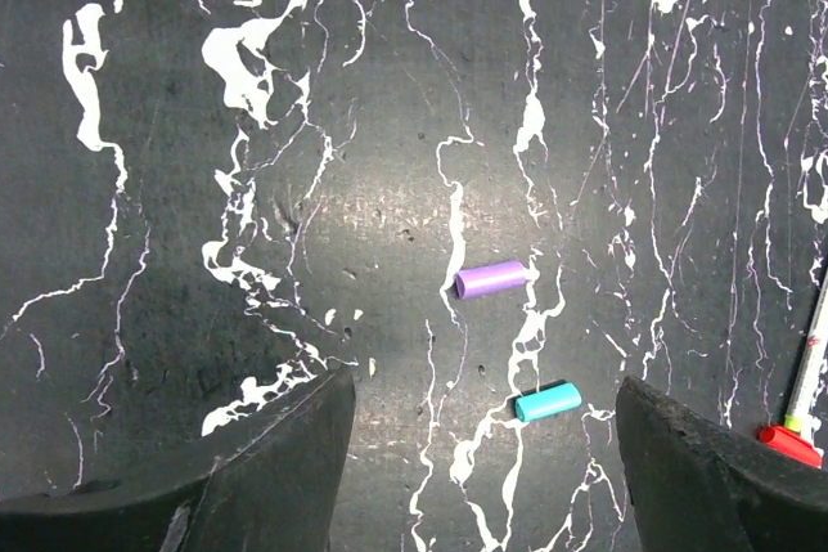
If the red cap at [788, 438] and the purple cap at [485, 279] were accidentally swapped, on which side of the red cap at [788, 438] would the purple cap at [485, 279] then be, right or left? right
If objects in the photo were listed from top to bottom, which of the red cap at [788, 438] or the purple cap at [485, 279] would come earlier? the purple cap
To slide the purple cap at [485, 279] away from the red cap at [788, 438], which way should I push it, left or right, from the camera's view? left
